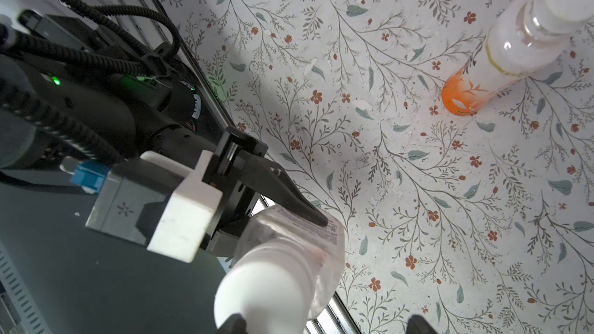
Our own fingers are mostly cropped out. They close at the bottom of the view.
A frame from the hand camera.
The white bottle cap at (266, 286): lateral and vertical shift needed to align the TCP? 2.5 cm left, 1.5 cm up
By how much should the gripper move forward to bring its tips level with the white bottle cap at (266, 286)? 0.7 cm
